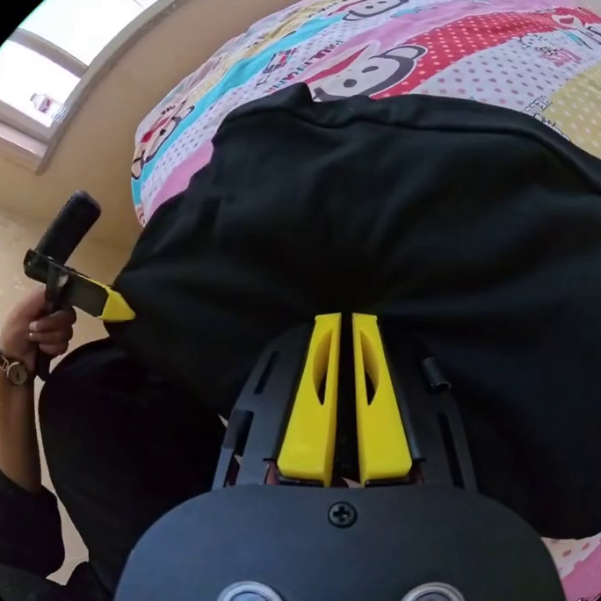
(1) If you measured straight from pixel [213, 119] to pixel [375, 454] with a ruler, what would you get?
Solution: Somewhere around 46.7 centimeters.
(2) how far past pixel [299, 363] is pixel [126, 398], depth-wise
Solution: 15.8 centimeters, approximately.
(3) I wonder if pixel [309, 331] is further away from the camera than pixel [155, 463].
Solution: no
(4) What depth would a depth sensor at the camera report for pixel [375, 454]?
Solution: Approximately 5.7 centimeters.
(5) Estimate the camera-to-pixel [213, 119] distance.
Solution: 33.3 centimeters from the camera.
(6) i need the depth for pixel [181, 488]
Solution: The camera is 20.8 centimeters from pixel [181, 488].
